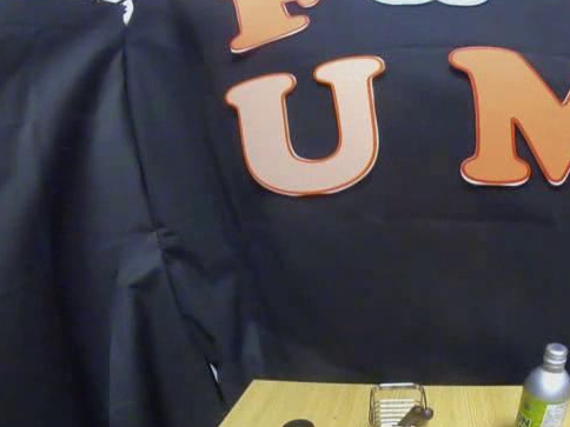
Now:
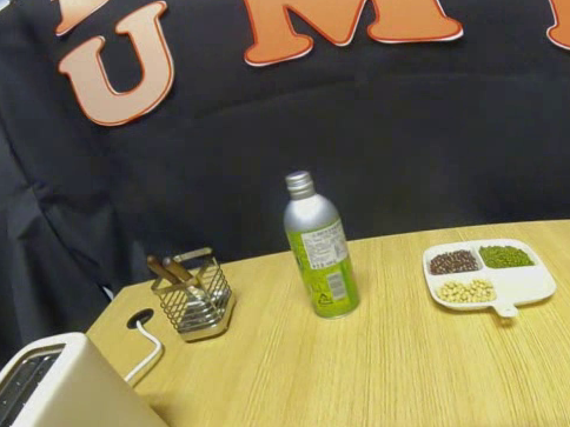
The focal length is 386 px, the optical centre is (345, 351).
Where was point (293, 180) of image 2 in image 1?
[550, 352]
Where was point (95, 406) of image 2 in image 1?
out of view
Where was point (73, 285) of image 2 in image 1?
[178, 354]
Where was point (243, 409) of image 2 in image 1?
out of view
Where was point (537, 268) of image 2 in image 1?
out of view
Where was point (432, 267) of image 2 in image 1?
out of view
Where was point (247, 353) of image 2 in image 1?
out of view
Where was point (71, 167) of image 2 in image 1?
[210, 225]
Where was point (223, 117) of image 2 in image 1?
[414, 226]
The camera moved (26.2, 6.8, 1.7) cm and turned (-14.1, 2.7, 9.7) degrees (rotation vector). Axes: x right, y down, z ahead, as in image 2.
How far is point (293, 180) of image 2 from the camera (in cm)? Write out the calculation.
Same point in image 1: (550, 352)
Lens distortion: too large to triangulate
Estimated depth ≈ 36.8 cm
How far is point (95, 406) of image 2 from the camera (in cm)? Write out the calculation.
Same point in image 1: out of view, so can't triangulate
Estimated depth ≈ 24.7 cm
